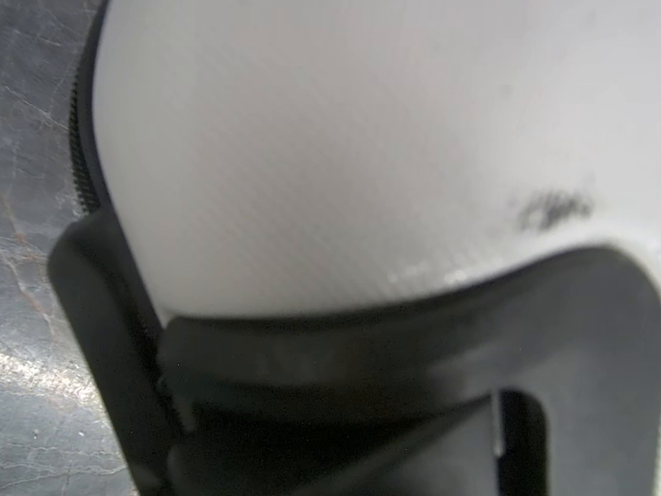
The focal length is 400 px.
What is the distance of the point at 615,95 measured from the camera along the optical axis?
0.162 feet

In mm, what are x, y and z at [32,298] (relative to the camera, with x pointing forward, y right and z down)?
(196, -152, 24)

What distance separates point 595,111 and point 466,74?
1.6cm

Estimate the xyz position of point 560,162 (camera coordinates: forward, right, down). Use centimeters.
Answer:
(4.7, 2.6, -0.9)

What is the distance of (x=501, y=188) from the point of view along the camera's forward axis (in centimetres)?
4.6

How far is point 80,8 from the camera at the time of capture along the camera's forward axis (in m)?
0.180

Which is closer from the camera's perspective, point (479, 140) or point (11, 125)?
point (479, 140)

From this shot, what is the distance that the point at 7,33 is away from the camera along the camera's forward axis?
16.8cm

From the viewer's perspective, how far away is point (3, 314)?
190mm

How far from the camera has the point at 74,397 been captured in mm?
219

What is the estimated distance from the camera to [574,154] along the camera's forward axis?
4.8 centimetres

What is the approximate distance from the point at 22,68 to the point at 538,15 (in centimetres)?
21.1

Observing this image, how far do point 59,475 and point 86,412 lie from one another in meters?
0.039

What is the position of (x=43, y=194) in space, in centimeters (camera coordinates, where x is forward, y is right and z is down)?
(18.8, -14.0, -2.4)

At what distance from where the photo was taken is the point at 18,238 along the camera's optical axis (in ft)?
0.613

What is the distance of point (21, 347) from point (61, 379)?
27 mm

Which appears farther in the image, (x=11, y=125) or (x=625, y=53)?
(x=11, y=125)

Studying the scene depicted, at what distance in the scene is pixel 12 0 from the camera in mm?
166
